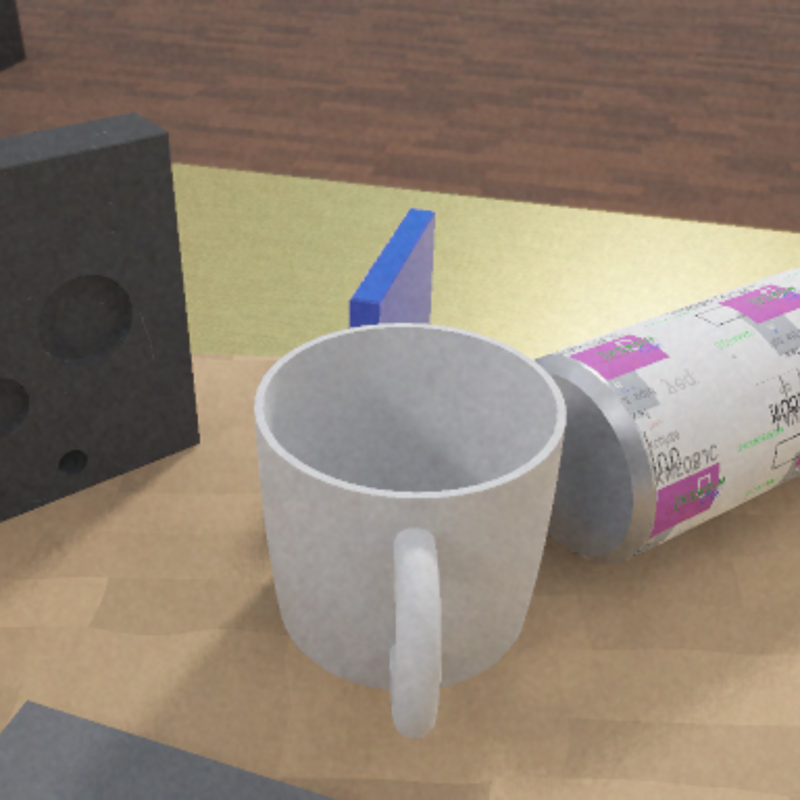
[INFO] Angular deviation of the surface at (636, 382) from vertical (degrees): 71
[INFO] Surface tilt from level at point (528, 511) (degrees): 89
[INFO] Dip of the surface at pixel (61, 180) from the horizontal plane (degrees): 90
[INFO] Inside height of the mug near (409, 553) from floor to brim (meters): 0.061
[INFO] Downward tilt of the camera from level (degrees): 34
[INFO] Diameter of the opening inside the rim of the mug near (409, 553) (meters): 0.077
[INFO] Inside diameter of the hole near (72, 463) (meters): 0.010
